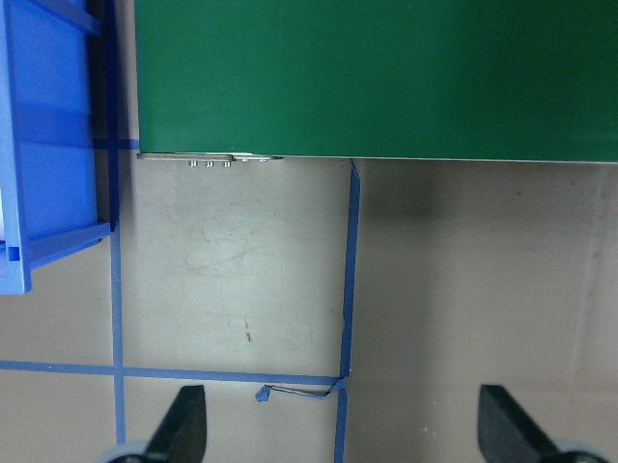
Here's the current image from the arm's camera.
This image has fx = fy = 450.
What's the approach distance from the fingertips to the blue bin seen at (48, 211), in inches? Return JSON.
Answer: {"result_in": 8.1}
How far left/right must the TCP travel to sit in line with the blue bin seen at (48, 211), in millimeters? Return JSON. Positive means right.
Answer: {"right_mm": -226}
